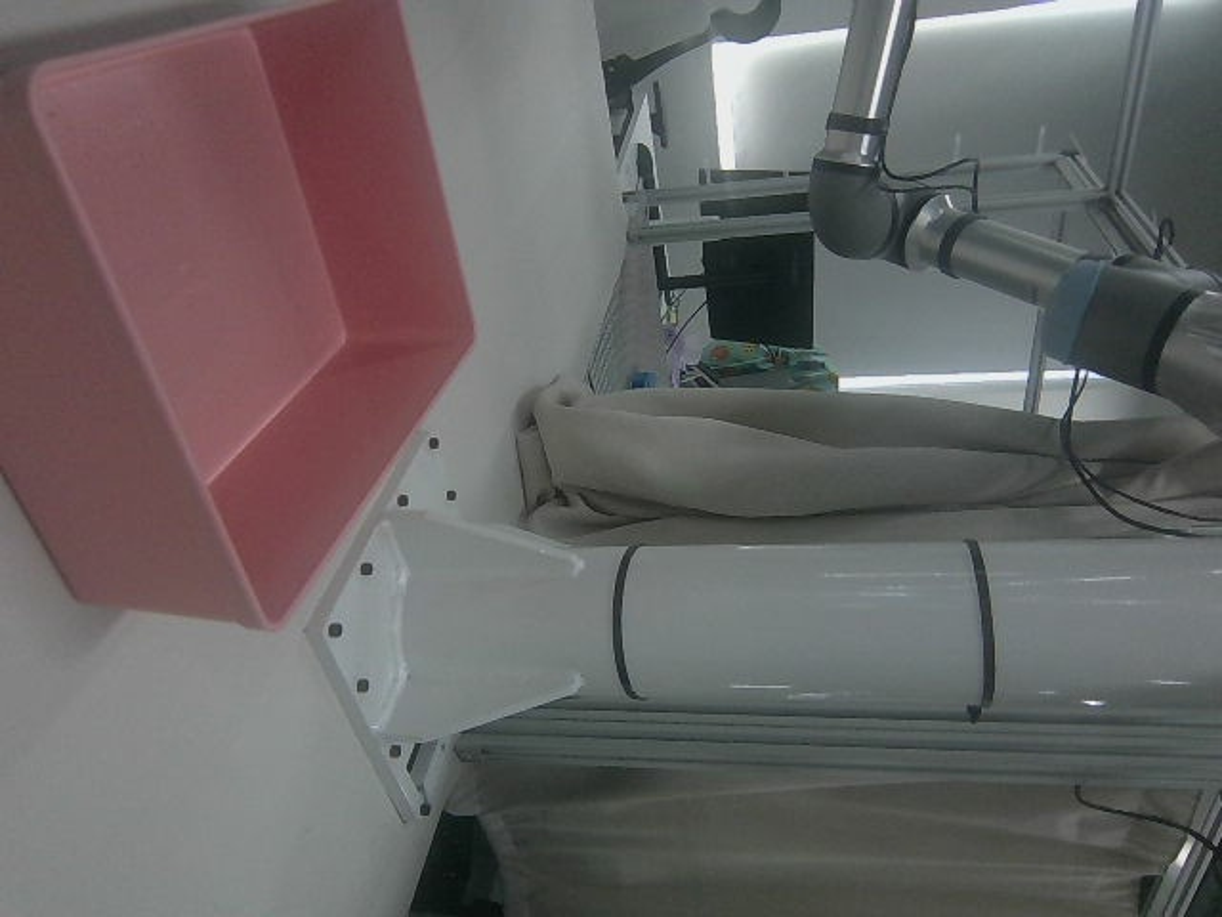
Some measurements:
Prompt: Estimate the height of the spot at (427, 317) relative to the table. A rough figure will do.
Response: 3 inches

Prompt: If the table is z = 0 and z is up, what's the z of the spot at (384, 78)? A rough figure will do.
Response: 3 inches

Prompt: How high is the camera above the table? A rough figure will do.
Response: 13 inches

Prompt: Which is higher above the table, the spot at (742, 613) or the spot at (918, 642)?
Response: the spot at (918, 642)

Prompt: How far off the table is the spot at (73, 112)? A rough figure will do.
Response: 0 inches

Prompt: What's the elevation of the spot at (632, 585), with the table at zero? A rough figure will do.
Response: 8 inches

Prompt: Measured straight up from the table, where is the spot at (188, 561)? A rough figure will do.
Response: 3 inches

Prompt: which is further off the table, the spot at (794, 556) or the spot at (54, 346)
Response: the spot at (794, 556)

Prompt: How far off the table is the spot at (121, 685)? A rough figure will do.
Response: 0 inches

